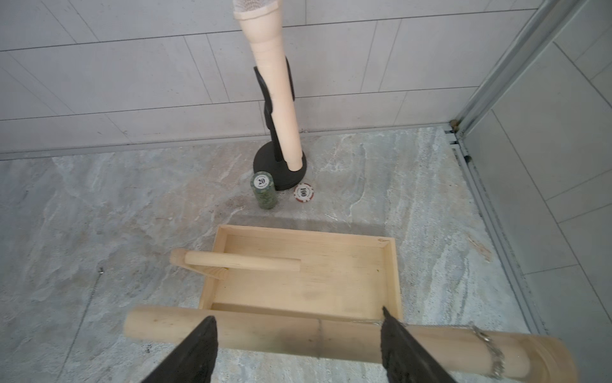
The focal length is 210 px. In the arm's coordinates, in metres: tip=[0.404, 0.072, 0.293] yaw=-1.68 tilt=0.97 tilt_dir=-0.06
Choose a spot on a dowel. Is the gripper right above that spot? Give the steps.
Dowel: pixel (265, 331)
Spot straight below the gripper: (301, 326)
Offset right in the image ≈ -0.021 m
Offset up in the image ≈ -0.002 m
Image right, in the arm's axes = (cos(yaw), sin(yaw)) = (cos(-1.68), sin(-1.68)) = (-0.109, -0.994)
Image up, in the arm's axes = (-sin(yaw), cos(yaw)) = (0.994, -0.109)
Move = offset right × image right + offset up × image up = -0.021 × (-0.109, -0.994) + (-0.002) × (0.994, -0.109) = (0.000, 0.021) m
New position = tip + move = (0.404, 0.072) + (0.000, 0.021) = (0.404, 0.093) m
Distance to move = √(0.000² + 0.021²) = 0.021 m
Lined up (within 0.02 m)? 0.021 ≥ 0.02, so no
